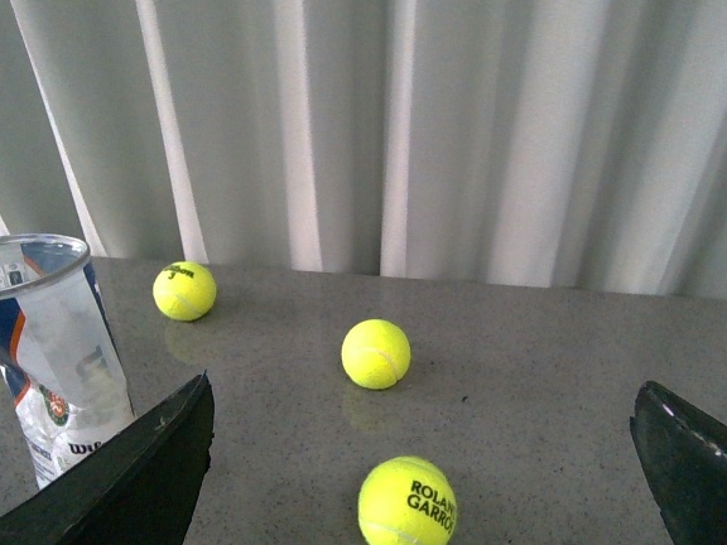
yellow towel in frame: 0
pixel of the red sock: not in this picture
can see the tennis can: 1
